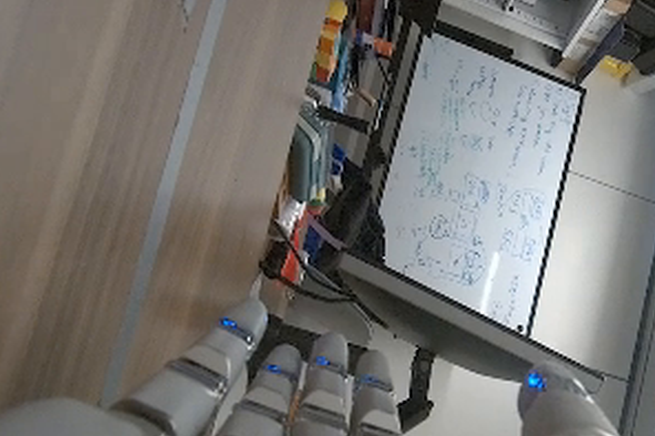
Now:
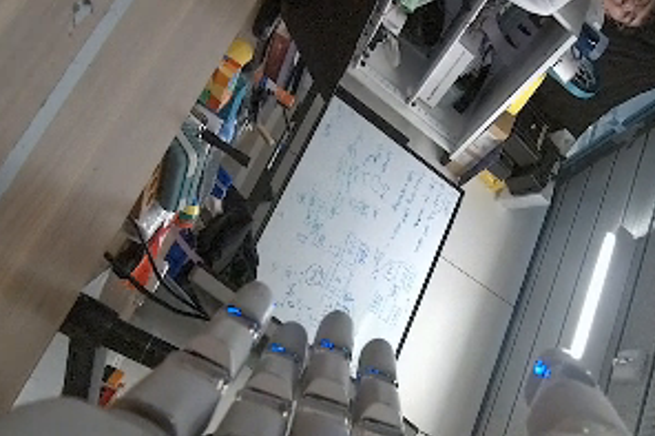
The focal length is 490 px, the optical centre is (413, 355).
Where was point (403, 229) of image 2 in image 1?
[523, 152]
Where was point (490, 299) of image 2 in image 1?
[633, 205]
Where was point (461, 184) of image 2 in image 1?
[580, 82]
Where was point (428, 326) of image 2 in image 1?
[566, 252]
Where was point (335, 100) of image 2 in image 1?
[429, 34]
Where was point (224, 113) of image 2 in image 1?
[333, 83]
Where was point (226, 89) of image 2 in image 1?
[331, 55]
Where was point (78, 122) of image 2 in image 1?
[211, 134]
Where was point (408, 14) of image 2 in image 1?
out of view
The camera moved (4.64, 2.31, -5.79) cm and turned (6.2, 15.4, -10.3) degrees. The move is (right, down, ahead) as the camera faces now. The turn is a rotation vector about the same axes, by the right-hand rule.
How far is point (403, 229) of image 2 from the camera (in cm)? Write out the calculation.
Same point in image 1: (523, 152)
Lens distortion: small, but non-square pixels can throw off triangulation
Estimated depth ≈ 233.8 cm
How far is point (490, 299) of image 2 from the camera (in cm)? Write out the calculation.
Same point in image 1: (633, 205)
Lens distortion: small, but non-square pixels can throw off triangulation
Estimated depth ≈ 279.7 cm
